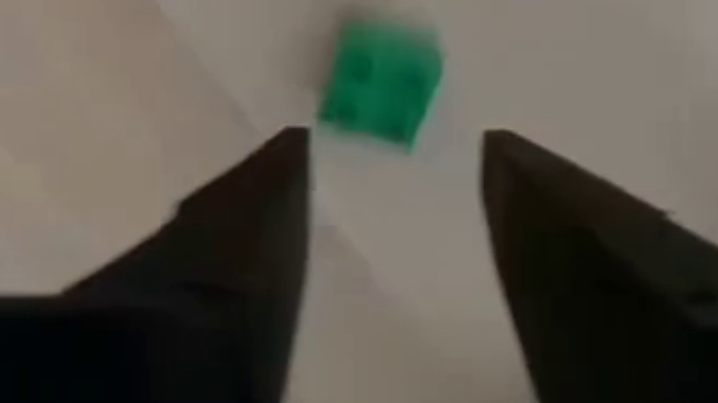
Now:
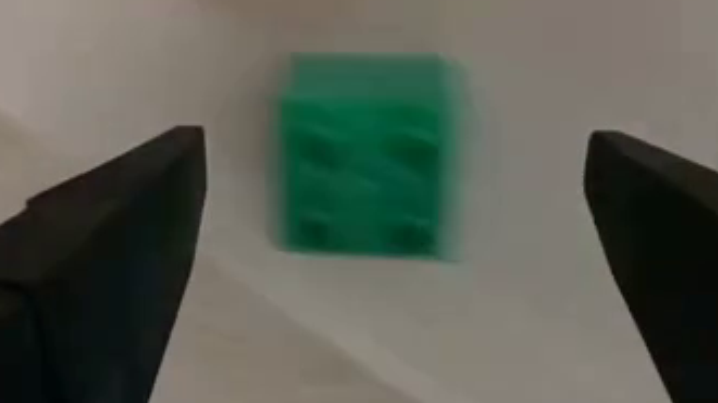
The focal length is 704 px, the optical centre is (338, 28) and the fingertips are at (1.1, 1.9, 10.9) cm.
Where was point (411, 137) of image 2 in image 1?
[418, 69]
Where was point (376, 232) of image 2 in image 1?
[379, 124]
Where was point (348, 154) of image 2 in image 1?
[373, 76]
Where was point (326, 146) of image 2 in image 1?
[362, 70]
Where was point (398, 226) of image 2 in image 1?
[392, 122]
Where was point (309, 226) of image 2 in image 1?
[346, 111]
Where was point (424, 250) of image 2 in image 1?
[404, 139]
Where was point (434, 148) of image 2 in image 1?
[422, 81]
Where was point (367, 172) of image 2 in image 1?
[382, 88]
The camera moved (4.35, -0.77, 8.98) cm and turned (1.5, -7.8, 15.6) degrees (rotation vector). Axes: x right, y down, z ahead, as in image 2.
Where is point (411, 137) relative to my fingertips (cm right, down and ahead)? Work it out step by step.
Match in image 1: (418, 69)
Lens distortion: small
With the camera's turn undone = (418, 69) rotated by (-1.5, 7.8, -15.6) degrees = (527, 52)
Disparity in x = 527 - 411 = 116 px
Pixels from centre = 527 - 338 = 189 px
Depth = (focal length · move right - pixels from centre · move ahead) / disparity = (704 · 4.35 - 189 · 8.98) / 116 = (3062.4 - 1697.22) / 116 = 1365.18 / 116 = 11.8 cm
Right of the camera = (x - centre x) · depth / focal length = (411 - 338) · 11.8 / 704 = 1.2 cm
Down from the camera = (y - centre y) · depth / focal length = (137 - 28) · 11.8 / 704 = 1.8 cm
From the fingertips = (right, down, depth) - fingertips = (1.2, 1.8, 11.8) - (1.1, 1.9, 10.9) = (0.1, -0.1, 0.9) cm
Would the fingertips close on that exact spot? maybe
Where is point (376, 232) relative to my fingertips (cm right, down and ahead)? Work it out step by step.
Match in image 1: (379, 124)
Lens distortion: small
With the camera's turn undone = (379, 124) rotated by (-1.5, 7.8, -15.6) degrees = (503, 117)
Disparity in x = 503 - 376 = 127 px
Pixels from centre = 503 - 338 = 165 px
Depth = (focal length · move right - pixels from centre · move ahead) / disparity = (704 · 4.35 - 165 · 8.98) / 127 = (3062.4 - 1481.7) / 127 = 1580.7 / 127 = 12.4 cm
Right of the camera = (x - centre x) · depth / focal length = (376 - 338) · 12.4 / 704 = 0.7 cm
Down from the camera = (y - centre y) · depth / focal length = (232 - 28) · 12.4 / 704 = 3.6 cm
From the fingertips = (right, down, depth) - fingertips = (0.7, 3.6, 12.4) - (1.1, 1.9, 10.9) = (-0.4, 1.7, 1.5) cm
Would the fingertips close on that exact spot? no
